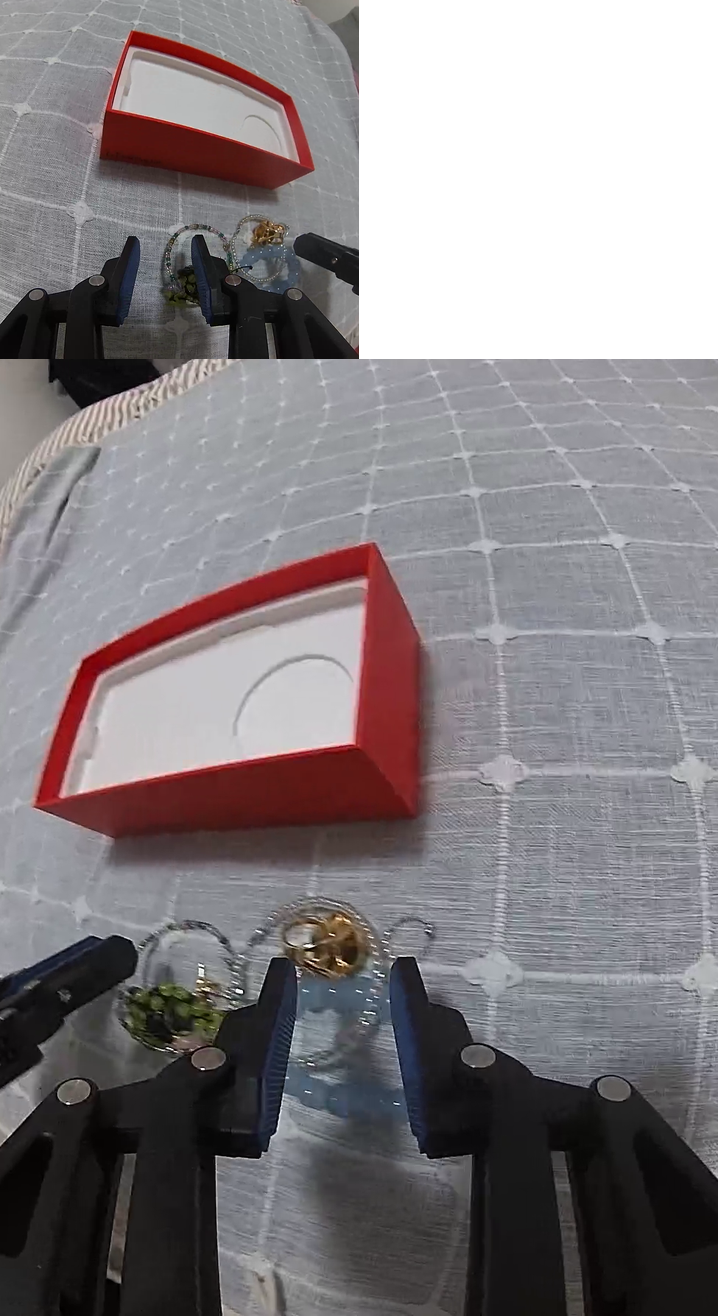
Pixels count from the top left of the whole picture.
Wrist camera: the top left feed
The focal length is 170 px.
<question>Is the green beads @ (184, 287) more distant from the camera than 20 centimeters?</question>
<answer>no</answer>
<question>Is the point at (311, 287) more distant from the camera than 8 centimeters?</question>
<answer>yes</answer>
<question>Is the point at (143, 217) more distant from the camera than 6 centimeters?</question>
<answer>yes</answer>
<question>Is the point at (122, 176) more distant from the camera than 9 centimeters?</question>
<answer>yes</answer>
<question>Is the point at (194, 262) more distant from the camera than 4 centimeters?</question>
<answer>yes</answer>
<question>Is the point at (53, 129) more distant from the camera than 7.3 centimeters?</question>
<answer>yes</answer>
